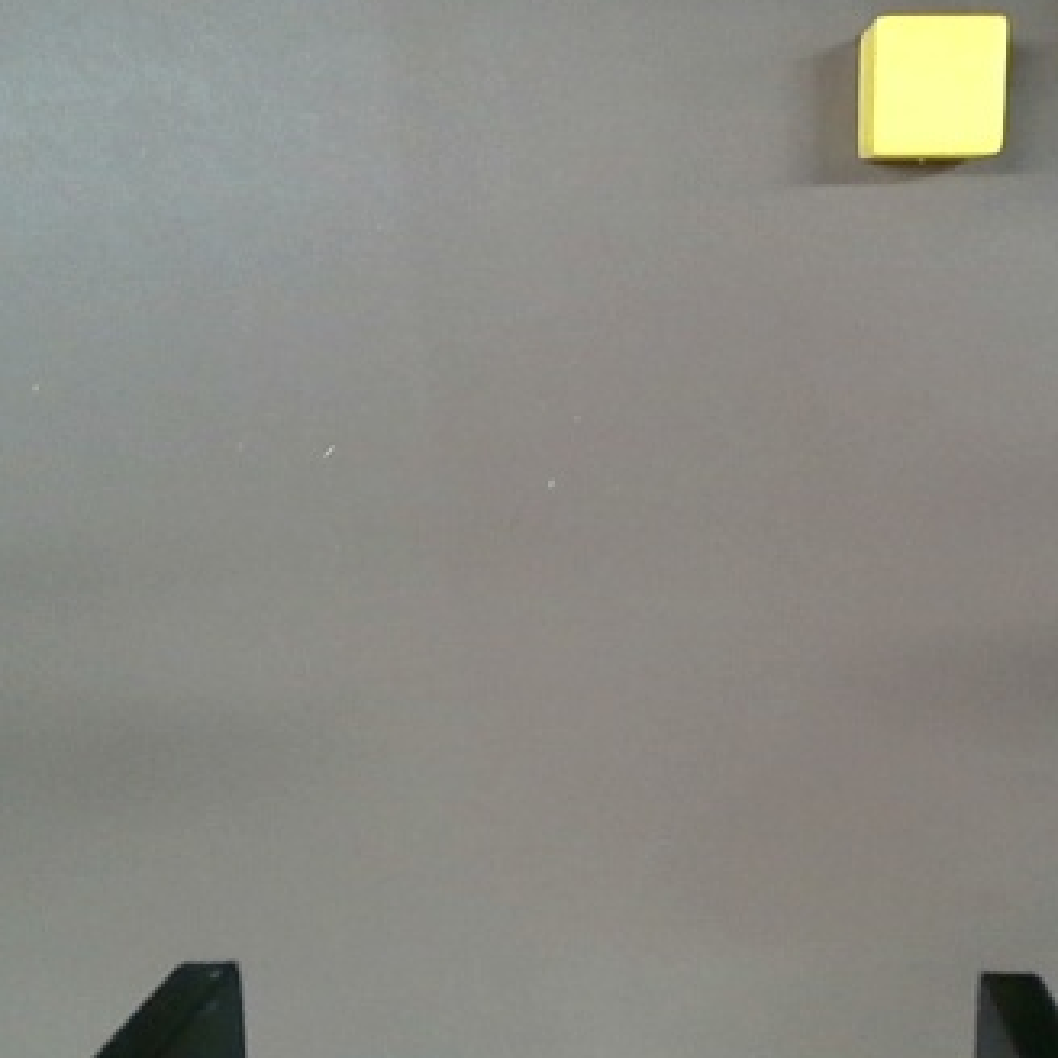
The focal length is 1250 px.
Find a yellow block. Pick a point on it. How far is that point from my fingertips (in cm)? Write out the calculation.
Where the fingertips would meet: pixel (622, 1004), depth ≈ 16.4 cm
Yellow block: pixel (930, 62), depth ≈ 46.7 cm
Forward = object depth − fingertip depth = 46.7 − 16.4 = 30.3 cm
Right of the fingertips ≈ 9.6 cm
Down from the fingertips ≈ -24.3 cm
Distance = √(forward² + right² + down²) = √(30.3² + 9.6² + (-24.3)²) = 40.0 cm
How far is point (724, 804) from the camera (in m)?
0.591
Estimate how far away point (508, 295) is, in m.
0.537
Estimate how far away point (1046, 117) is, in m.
0.519
